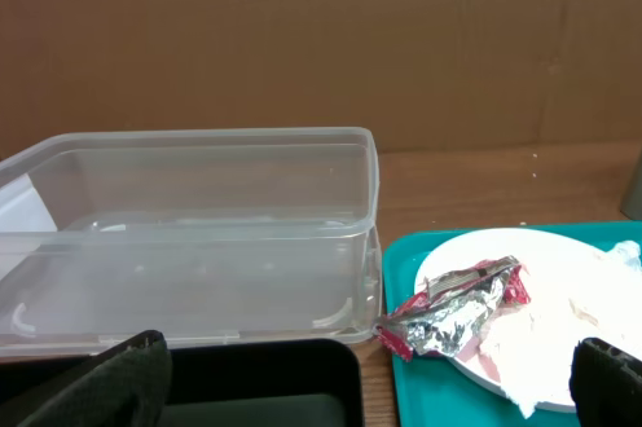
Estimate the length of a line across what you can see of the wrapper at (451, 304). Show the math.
Physical span ≈ 4.4 cm
Edge pixels: (433, 280), (474, 336)
Apparent span = √((474 − 433)² + (336 − 280)²) = 69 px
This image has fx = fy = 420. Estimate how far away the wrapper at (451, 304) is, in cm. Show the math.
Distance from the camera = focal length × physical span ÷ apparent span = 420 × 4.4 ÷ 69 = 26.8 cm
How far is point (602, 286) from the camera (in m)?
0.343
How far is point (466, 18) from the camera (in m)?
0.539
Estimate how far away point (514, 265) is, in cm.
31.8
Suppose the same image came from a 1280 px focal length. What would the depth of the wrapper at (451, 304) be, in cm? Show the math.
Distance from the camera = focal length × physical span ÷ apparent span = 1280 × 4.4 ÷ 69 = 81.6 cm
